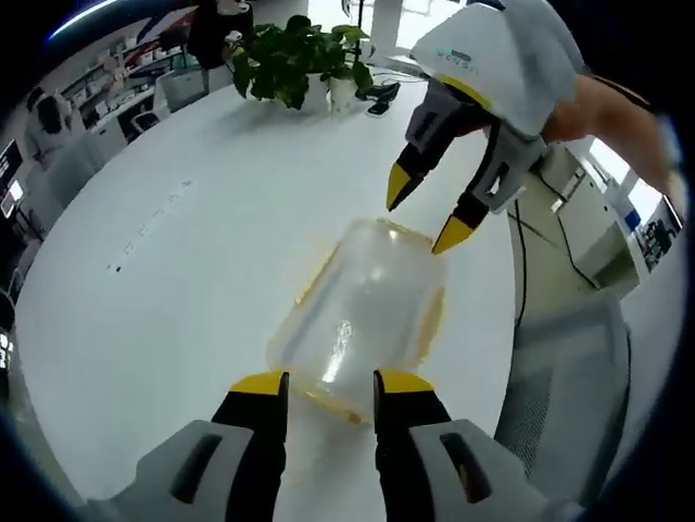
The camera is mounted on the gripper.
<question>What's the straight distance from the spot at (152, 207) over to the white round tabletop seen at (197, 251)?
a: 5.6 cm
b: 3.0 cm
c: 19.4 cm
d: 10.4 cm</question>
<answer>c: 19.4 cm</answer>
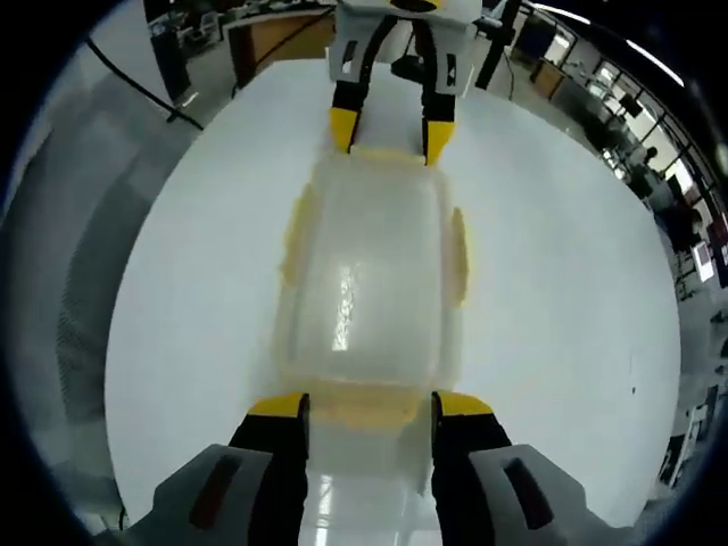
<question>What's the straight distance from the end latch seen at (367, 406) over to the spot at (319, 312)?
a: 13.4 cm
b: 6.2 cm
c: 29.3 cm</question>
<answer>b: 6.2 cm</answer>
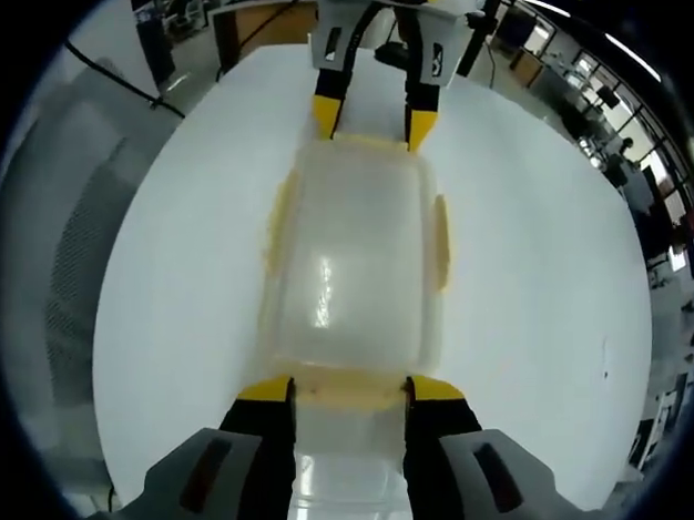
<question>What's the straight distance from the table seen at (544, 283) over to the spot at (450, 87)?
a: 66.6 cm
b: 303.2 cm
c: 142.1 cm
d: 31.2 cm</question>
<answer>d: 31.2 cm</answer>
